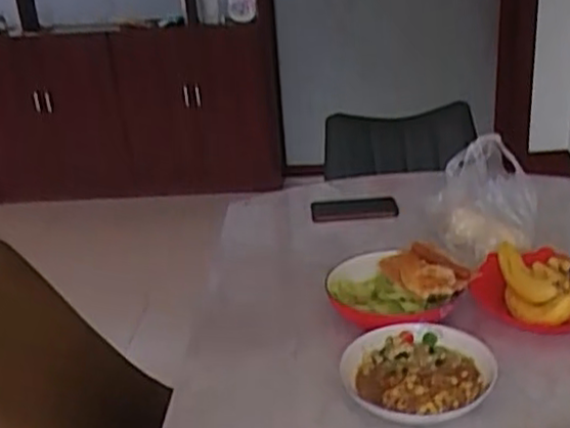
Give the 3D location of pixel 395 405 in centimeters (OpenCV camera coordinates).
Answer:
(12.9, 22.3, 85.2)

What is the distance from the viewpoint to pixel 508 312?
102.6 cm

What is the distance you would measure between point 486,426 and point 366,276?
0.329 m

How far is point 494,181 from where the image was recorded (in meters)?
1.184

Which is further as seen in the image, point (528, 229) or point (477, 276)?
point (528, 229)

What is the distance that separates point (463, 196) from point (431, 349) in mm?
335

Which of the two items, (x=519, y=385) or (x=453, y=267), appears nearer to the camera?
(x=519, y=385)

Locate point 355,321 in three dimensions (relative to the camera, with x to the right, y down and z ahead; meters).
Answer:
(0.097, 0.147, 1.013)

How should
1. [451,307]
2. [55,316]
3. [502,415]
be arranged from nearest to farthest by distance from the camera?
1. [502,415]
2. [451,307]
3. [55,316]

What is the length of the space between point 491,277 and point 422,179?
1.547 ft

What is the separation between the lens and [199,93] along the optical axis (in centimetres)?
290.8

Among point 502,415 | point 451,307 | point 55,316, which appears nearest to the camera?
point 502,415

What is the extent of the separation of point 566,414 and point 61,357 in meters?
0.665

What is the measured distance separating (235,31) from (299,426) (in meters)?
2.111

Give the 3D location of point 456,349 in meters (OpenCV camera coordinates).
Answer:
(0.224, 0.176, 0.949)

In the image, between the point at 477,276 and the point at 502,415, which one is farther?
the point at 477,276

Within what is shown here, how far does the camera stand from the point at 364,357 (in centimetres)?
95.3

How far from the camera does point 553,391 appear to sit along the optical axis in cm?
89.0

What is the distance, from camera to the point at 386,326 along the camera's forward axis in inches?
39.14

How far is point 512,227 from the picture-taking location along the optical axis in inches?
45.41

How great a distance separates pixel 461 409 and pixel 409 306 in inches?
9.00

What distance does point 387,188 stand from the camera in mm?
1564

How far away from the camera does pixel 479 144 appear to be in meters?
1.183
